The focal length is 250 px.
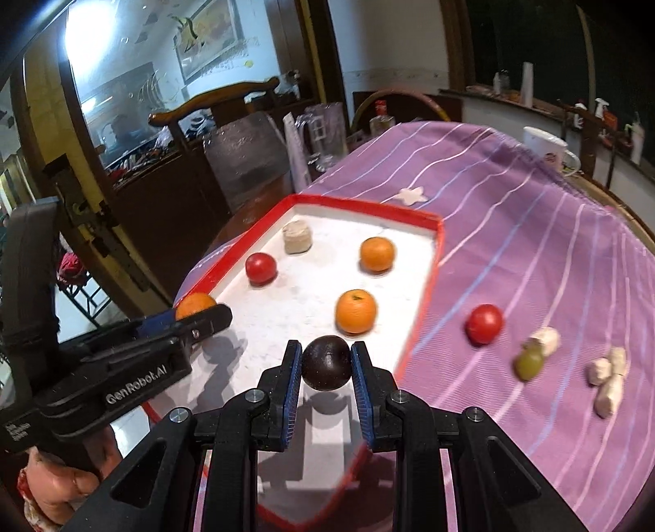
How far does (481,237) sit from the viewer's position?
251 mm

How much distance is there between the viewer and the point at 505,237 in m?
0.239

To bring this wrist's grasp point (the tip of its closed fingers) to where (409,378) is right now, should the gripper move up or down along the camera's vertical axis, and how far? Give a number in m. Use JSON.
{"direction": "down", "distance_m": 0.032}

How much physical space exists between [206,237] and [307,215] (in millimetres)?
942

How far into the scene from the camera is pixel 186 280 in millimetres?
334

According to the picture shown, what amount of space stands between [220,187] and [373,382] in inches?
25.92

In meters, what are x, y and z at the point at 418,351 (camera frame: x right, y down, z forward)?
(0.073, 0.053, 0.178)

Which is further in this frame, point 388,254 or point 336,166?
point 336,166

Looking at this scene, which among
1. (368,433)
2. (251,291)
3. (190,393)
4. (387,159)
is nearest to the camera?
(368,433)

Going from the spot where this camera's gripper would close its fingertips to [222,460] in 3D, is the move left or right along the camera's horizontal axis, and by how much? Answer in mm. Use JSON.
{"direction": "left", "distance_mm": 27}

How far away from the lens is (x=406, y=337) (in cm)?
18.7

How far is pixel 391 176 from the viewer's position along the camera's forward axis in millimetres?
370

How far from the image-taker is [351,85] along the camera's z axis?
1.431m

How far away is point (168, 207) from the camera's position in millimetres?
897

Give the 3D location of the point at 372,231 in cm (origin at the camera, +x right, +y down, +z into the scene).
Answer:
(5.7, -6.0, 28.4)

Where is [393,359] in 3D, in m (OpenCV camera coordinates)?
(0.052, 0.057, 0.178)

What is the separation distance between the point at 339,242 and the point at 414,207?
12.1 centimetres

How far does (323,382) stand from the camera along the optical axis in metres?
0.109

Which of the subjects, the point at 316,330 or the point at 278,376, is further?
the point at 316,330

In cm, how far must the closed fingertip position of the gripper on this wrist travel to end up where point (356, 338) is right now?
7.1

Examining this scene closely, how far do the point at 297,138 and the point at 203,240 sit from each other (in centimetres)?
90.5

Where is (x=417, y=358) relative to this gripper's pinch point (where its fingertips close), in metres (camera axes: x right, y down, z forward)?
(0.070, 0.021, 0.045)

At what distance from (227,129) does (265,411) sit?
653 mm

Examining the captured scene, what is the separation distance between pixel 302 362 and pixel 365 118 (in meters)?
1.908

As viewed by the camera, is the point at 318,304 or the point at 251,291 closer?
the point at 318,304

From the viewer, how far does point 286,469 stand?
0.132 metres

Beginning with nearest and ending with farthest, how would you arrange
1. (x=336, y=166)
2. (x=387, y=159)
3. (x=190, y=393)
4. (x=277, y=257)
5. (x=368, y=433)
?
1. (x=368, y=433)
2. (x=190, y=393)
3. (x=277, y=257)
4. (x=387, y=159)
5. (x=336, y=166)
